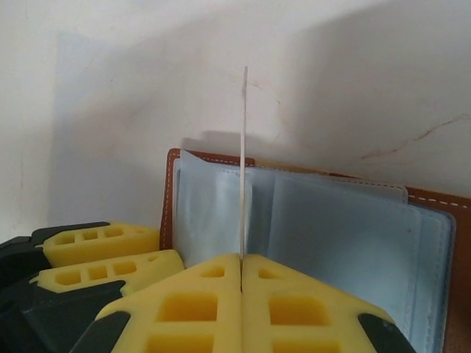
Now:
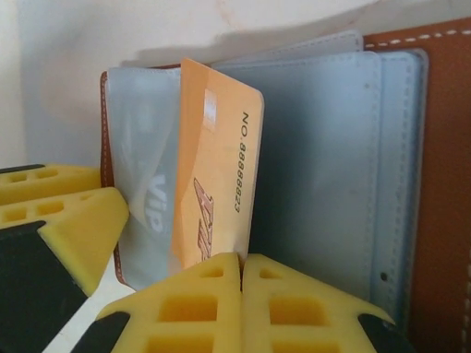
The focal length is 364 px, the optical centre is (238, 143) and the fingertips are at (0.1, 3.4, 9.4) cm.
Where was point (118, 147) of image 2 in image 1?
[181, 217]
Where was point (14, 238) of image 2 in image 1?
[102, 295]
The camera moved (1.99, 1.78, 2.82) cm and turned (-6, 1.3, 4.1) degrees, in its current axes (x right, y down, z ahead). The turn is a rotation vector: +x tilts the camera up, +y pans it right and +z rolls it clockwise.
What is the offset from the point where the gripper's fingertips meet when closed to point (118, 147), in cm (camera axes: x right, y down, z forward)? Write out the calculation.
Same point in image 1: (181, 217)
Lens distortion: small
Without the rotation = (181, 217) rotated by (6, -1.3, -4.1) degrees = (178, 182)
Disparity in x = 178 - 118 = 60 px
Pixels from centre = 178 - 238 = -60 px
Depth = (focal length × move right - pixels from centre × move ahead) / disparity = (364 × 1.99 - (-60) × 2.82) / 60 = (724.36 - (-169.2)) / 60 = 893.56 / 60 = 14.9 cm
Right of the camera = (x - centre x) × depth / focal length = (118 - 238) × 14.9 / 364 = -4.9 cm
Down from the camera = (y - centre y) × depth / focal length = (147 - 143) × 14.9 / 364 = 0.2 cm
From the fingertips = (right, down, depth) - fingertips = (-4.9, 0.2, 14.9) - (0.1, 3.4, 9.4) = (-5.0, -3.2, 5.5) cm
Between the fingers? no
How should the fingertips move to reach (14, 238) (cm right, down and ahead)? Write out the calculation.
Same point in image 1: (102, 295)
Lens distortion: small
Without the rotation = (102, 295) rotated by (6, -1.3, -4.1) degrees = (108, 262)
Disparity in x = 108 - 14 = 94 px
Pixels from centre = 108 - 238 = -130 px
Depth = (focal length × move right - pixels from centre × move ahead) / disparity = (364 × 1.99 - (-130) × 2.82) / 94 = (724.36 - (-366.6)) / 94 = 1090.96 / 94 = 11.6 cm
Right of the camera = (x - centre x) × depth / focal length = (14 - 238) × 11.6 / 364 = -7.1 cm
Down from the camera = (y - centre y) × depth / focal length = (238 - 143) × 11.6 / 364 = 3.0 cm
From the fingertips = (right, down, depth) - fingertips = (-7.1, 3.0, 11.6) - (0.1, 3.4, 9.4) = (-7.2, -0.4, 2.2) cm
Between the fingers? no
